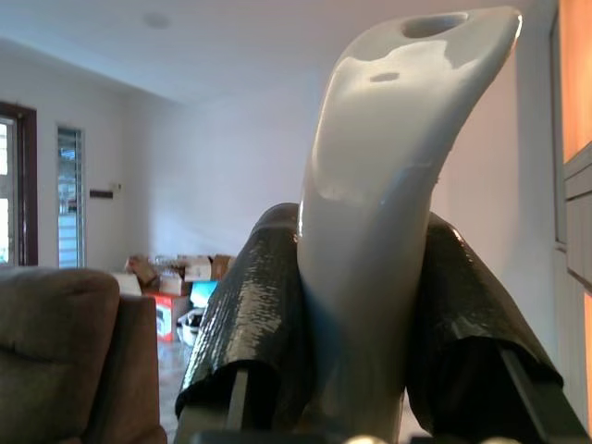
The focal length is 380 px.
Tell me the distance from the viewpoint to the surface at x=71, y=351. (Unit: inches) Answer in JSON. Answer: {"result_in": 35.3}
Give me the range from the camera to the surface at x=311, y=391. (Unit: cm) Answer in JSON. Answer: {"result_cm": 6.5}
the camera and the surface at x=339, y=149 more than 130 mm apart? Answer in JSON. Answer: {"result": false}
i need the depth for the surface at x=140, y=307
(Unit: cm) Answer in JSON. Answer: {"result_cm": 102.6}
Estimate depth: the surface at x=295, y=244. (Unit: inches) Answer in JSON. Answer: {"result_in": 2.7}
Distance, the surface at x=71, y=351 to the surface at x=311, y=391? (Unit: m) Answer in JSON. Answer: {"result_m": 1.035}
